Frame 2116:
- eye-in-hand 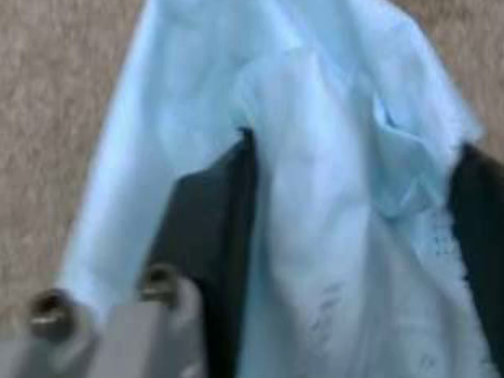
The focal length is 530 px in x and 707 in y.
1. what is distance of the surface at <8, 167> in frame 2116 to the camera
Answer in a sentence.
It's 13.6 centimetres away.
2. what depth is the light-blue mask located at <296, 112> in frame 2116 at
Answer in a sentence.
The depth is 12.2 centimetres.
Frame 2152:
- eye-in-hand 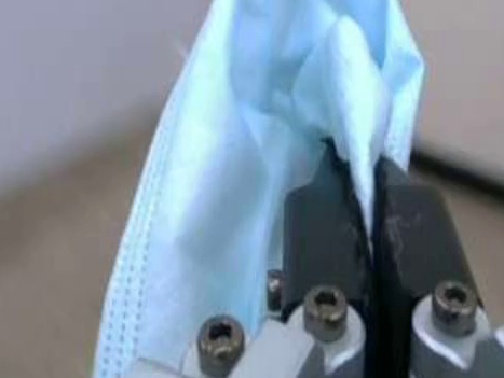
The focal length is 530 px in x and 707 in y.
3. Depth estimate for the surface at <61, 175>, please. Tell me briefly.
Looks like 103.7 centimetres.
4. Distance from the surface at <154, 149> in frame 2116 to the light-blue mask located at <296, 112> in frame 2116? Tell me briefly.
About 3.4 centimetres, straight-line.
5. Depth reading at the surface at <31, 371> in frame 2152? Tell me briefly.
69.2 centimetres.
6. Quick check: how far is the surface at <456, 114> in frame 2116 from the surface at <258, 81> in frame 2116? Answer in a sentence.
That's roughly 4.7 centimetres.
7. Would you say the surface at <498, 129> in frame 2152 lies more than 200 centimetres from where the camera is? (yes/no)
No
